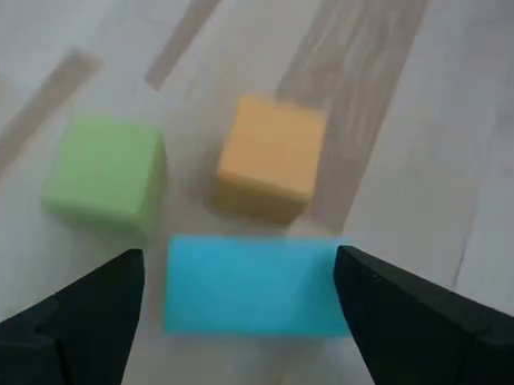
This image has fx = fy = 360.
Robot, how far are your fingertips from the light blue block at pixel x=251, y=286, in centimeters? The light blue block at pixel x=251, y=286 is located 0.7 centimeters from the end effector's fingertips.
